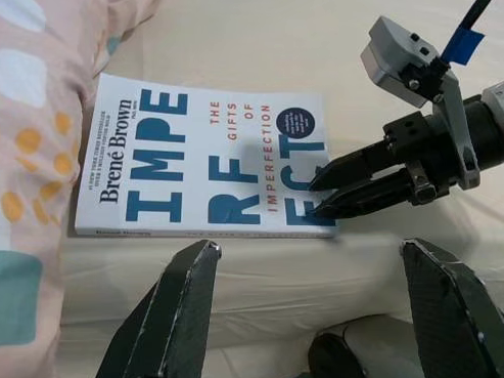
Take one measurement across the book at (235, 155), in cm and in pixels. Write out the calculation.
Physical size ≈ 18.9 cm
Edges: (85, 154), (328, 156)
Size in the image = √((328 - 85)² + (156 - 154)²) = 243 px
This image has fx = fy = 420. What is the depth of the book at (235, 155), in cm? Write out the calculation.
Depth = focal length · physical size / size in the image = 420 · 18.9 / 243 = 32.7 cm
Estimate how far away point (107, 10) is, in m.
0.381
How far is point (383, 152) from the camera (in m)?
0.313
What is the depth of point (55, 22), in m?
0.294
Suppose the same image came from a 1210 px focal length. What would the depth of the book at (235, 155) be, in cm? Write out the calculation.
Depth = focal length · physical size / size in the image = 1210 · 18.9 / 243 = 94.1 cm
